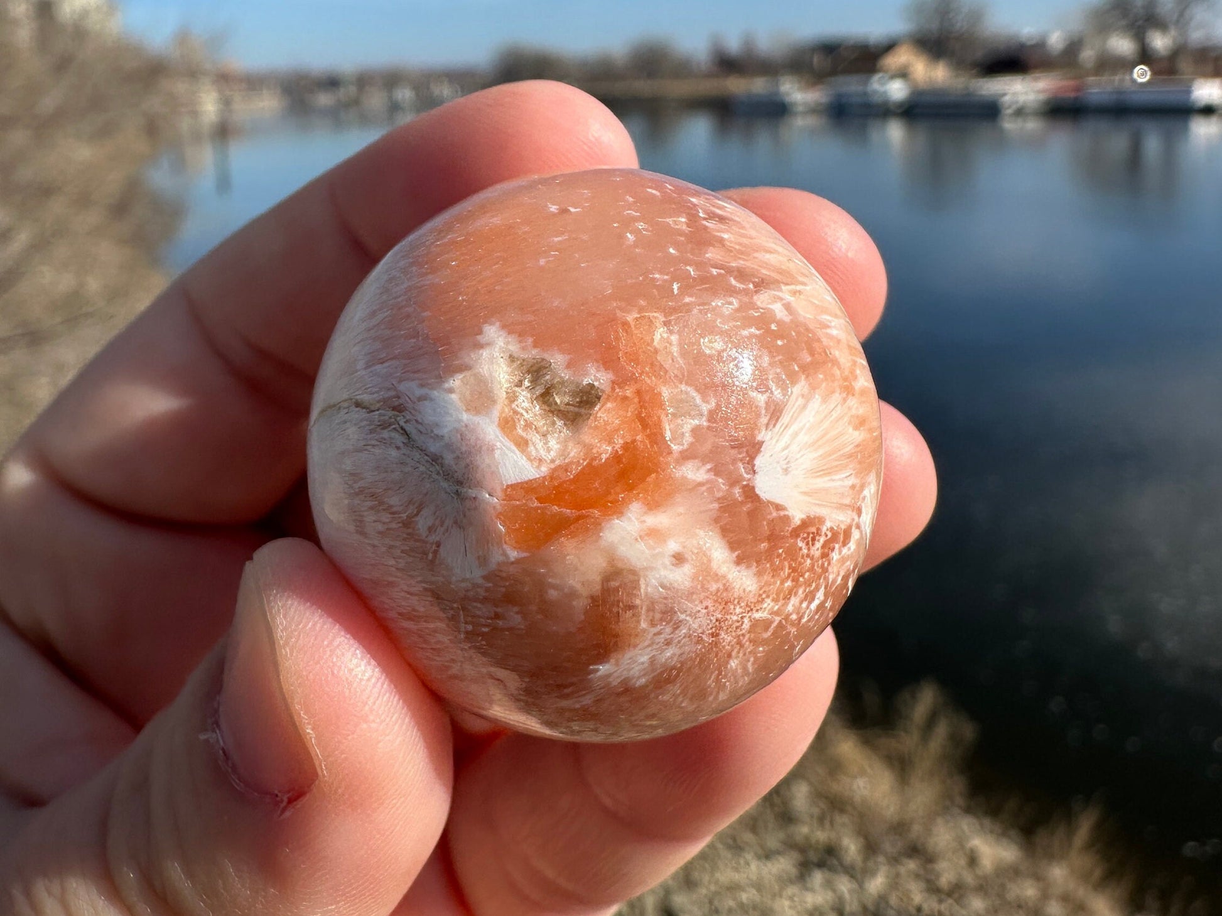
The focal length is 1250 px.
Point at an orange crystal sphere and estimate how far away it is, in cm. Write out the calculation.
Position in the image: (598, 453)
Edge pixels: (387, 258), (803, 648)
Size in the image = √((803 − 387)² + (648 − 258)²) = 570 px
Actual size ≈ 4.8 cm
Distance from the camera = focal length × actual size / size in the image = 1250 × 4.8 / 570 = 10.5 cm
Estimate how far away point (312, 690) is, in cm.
11.1
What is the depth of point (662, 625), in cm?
10.3
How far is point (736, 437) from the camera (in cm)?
10.3
